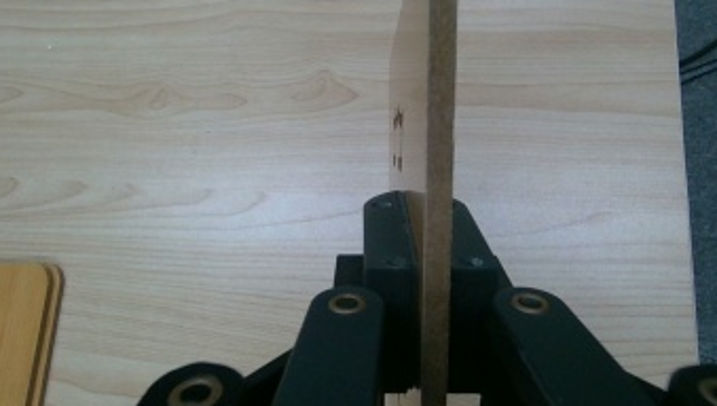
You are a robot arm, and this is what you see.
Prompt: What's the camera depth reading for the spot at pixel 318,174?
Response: 25.4 cm.

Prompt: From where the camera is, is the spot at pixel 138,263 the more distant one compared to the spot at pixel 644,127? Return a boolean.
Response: True

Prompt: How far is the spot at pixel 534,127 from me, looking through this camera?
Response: 23.7 cm.

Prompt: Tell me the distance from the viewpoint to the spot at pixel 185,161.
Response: 27.3 cm.

